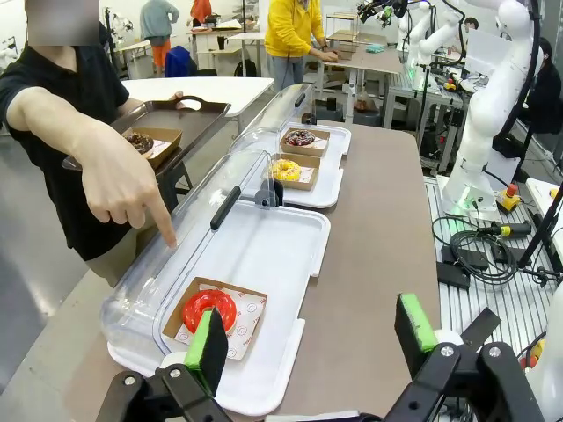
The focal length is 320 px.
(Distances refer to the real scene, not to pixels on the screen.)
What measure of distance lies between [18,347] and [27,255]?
2.400ft

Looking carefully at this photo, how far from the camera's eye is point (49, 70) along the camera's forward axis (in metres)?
0.465

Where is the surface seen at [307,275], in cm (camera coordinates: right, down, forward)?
(6.2, 11.2, 61.1)

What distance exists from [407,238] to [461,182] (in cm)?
38.5

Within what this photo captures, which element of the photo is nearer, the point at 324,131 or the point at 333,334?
the point at 333,334

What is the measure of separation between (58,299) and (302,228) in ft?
5.070

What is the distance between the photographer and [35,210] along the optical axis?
6.683 ft

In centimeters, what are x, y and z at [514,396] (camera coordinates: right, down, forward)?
(6.4, 4.7, 5.8)

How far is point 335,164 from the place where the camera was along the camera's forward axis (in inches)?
35.04

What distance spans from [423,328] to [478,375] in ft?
0.091

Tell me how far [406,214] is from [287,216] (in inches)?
12.87

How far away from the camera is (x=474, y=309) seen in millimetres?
691

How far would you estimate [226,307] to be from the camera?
0.512 m

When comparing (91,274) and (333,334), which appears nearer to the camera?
(333,334)

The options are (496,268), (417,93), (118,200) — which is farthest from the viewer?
(417,93)

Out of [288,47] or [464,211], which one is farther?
[288,47]

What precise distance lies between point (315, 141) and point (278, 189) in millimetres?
338

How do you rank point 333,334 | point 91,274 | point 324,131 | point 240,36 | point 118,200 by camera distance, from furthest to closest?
point 240,36 → point 91,274 → point 324,131 → point 333,334 → point 118,200

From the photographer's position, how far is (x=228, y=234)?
2.289 feet

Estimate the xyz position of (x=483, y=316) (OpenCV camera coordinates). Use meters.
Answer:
(0.525, 0.248, 0.660)

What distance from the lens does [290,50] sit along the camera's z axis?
1886 millimetres

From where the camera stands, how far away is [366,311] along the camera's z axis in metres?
0.572

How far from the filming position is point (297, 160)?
90.2 cm
